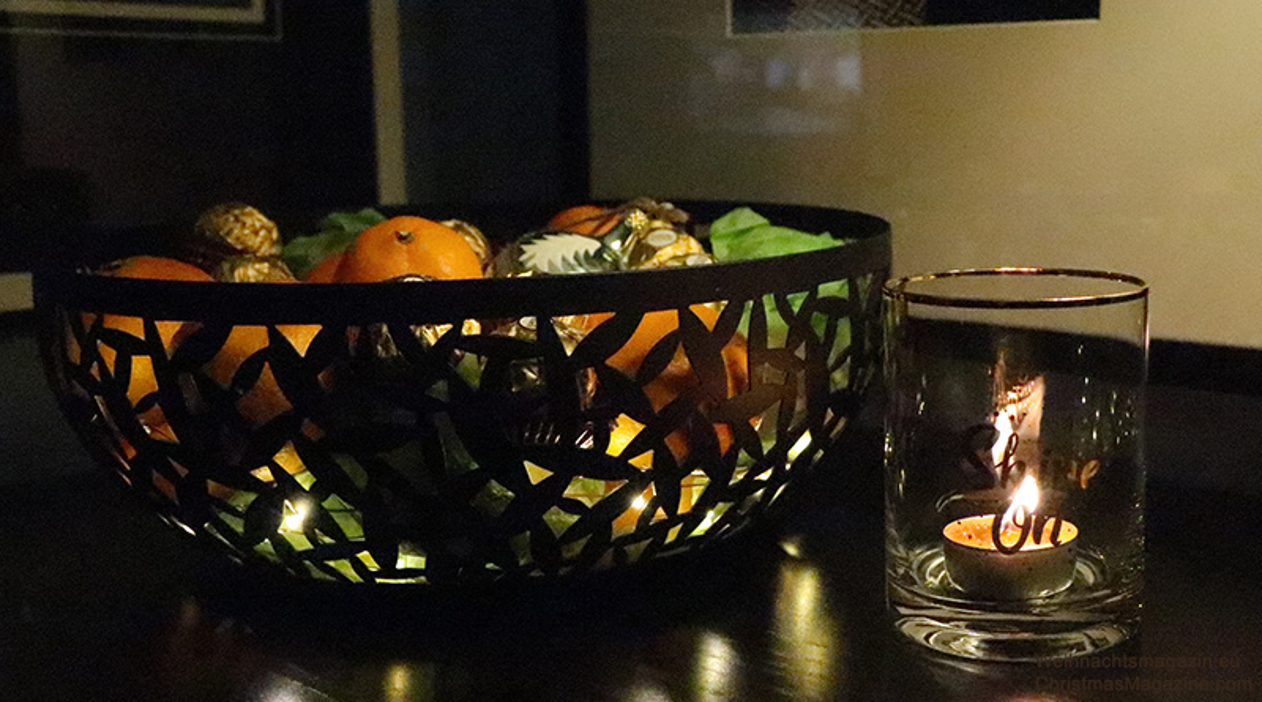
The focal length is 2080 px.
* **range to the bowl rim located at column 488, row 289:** 61.0 centimetres.
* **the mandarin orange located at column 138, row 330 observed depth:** 69.7 centimetres.
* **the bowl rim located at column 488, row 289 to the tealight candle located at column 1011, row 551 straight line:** 17.6 centimetres.
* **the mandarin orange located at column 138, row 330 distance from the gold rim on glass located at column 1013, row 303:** 29.2 centimetres.
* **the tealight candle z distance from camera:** 62.6 centimetres.
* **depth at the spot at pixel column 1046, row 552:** 62.9 centimetres.
